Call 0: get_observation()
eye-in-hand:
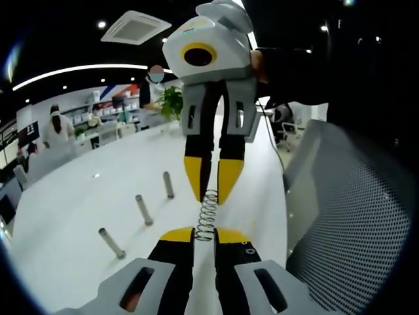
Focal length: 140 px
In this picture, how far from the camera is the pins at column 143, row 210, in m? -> roughly 0.196 meters
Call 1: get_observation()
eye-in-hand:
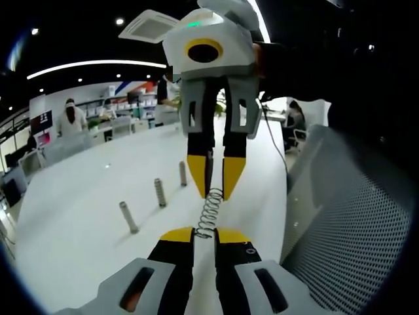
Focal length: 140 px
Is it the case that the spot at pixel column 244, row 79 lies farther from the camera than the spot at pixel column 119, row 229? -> no
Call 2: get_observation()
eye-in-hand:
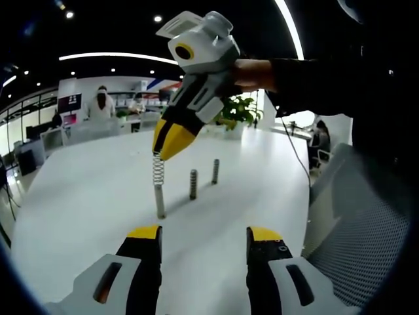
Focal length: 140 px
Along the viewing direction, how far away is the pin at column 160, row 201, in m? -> roughly 0.195 meters
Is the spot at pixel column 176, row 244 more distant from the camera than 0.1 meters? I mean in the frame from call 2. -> yes
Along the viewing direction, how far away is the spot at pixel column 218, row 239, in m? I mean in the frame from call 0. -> roughly 0.084 meters
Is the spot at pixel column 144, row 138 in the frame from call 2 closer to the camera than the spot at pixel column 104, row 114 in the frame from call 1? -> yes
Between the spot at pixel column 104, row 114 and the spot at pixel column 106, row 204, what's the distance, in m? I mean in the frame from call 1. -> roughly 3.917 meters
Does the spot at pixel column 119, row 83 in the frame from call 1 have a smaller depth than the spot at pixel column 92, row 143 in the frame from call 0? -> no
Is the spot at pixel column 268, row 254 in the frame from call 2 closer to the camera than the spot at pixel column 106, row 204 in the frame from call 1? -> yes
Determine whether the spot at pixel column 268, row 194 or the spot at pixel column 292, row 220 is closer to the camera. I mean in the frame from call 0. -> the spot at pixel column 292, row 220
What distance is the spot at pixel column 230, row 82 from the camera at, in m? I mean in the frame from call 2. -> roughly 0.146 meters
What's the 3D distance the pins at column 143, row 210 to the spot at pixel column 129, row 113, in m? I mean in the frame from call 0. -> roughly 4.304 meters
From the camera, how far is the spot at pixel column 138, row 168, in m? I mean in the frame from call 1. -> roughly 0.423 meters
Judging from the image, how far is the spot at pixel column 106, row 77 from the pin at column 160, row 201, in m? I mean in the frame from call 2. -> roughly 5.028 meters
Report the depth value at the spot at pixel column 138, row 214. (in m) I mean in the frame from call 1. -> roughly 0.225 meters
